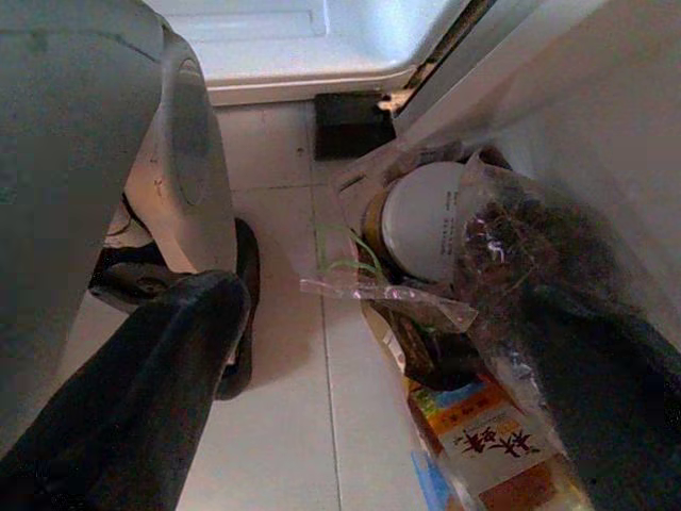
lens-to-floor at (277, 426) distance: 51.2cm
lens-to-surface at (151, 68) distance: 14.4cm
lens-to-surface at (367, 39) distance: 40.2cm
